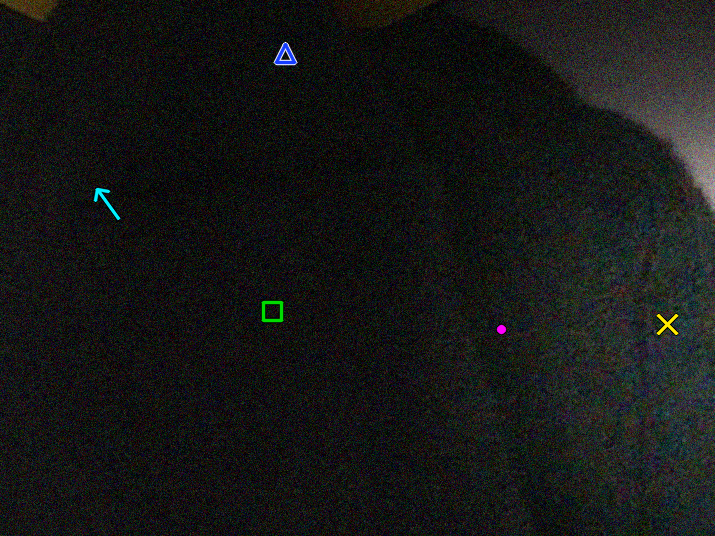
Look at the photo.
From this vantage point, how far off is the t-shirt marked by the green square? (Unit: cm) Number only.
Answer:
6.4
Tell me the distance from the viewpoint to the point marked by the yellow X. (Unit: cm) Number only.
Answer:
7.4
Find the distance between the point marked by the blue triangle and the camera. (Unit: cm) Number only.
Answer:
6.1
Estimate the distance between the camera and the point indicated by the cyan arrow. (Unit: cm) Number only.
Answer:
6.2
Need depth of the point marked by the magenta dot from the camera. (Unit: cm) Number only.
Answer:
7.1
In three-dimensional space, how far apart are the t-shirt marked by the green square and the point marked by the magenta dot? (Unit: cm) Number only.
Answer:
1.9
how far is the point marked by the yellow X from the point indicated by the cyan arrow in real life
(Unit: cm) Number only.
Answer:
4.7
